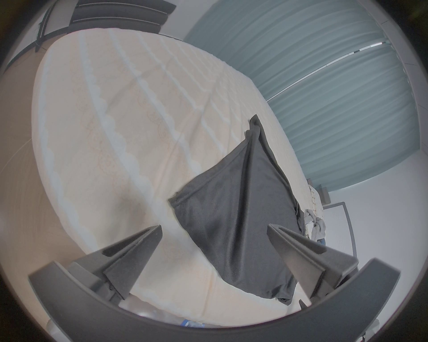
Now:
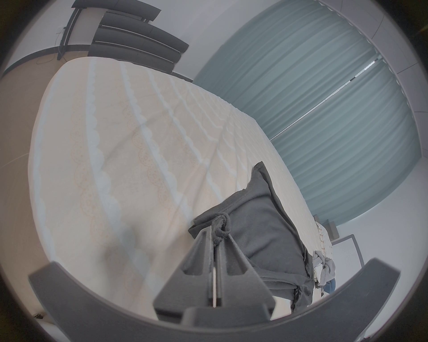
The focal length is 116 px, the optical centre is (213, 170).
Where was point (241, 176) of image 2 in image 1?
[235, 125]
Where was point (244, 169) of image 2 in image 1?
[238, 120]
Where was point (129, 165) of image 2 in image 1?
[130, 108]
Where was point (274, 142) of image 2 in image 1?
[271, 103]
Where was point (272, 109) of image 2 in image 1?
[269, 70]
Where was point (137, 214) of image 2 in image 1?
[141, 146]
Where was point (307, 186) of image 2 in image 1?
[302, 149]
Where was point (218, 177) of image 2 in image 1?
[212, 122]
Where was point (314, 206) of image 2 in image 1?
[308, 170]
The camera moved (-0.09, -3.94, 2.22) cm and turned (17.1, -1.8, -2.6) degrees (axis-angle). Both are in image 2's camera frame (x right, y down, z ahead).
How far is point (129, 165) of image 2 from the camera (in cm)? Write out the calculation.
Same point in image 1: (130, 108)
Lens distortion: too large to triangulate
Depth by eye ≈ 11.7 cm
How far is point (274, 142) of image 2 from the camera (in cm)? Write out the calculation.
Same point in image 1: (271, 103)
Lens distortion: too large to triangulate
Depth by eye ≈ 137.3 cm
